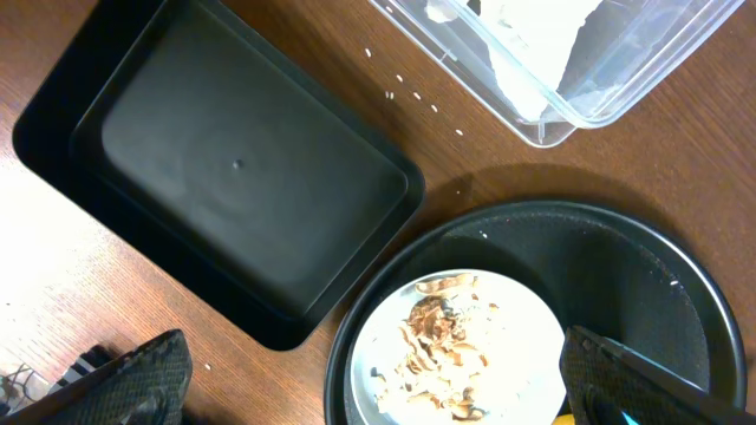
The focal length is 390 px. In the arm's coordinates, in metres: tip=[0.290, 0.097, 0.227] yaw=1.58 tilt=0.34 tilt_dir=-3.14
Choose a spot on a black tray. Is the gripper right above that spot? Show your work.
Black tray: pixel (180, 130)
Going straight down, the gripper lands at: (377, 221)
Offset right in the picture ≈ -0.167 m
Offset up in the picture ≈ 0.077 m
Picture right, in the arm's axes = (cos(yaw), sin(yaw)) = (cos(1.58), sin(1.58)) = (-0.009, 1.000)
Picture up, in the arm's axes = (-sin(yaw), cos(yaw)) = (-1.000, -0.009)
Move = offset right × picture right + offset up × picture up = -0.167 × (-0.009, 1.000) + 0.077 × (-1.000, -0.009) = (-0.075, -0.168) m
Target = tip + move = (0.290, 0.097) + (-0.075, -0.168) = (0.215, -0.071) m
Distance to move = √((-0.075)² + (-0.168)²) = 0.184 m
Lined up (within 0.02 m)? 0.184 ≥ 0.02, so no
